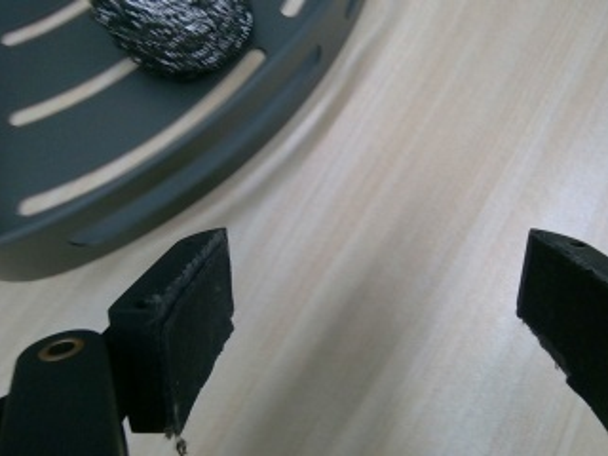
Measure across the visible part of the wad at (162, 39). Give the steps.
True size ≈ 5.0 cm
Opposite edges: (114, 39), (247, 39)
Size in the image = 247 − 114 = 133 px
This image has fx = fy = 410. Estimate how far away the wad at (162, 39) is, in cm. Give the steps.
Distance from the camera = focal length × true size / size in the image = 410 × 5.0 / 133 = 15.4 cm
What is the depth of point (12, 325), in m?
0.15
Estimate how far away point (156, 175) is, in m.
0.13
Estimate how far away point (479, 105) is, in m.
0.18
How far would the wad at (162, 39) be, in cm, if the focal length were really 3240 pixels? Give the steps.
Distance from the camera = focal length × true size / size in the image = 3240 × 5.0 / 133 = 121.8 cm
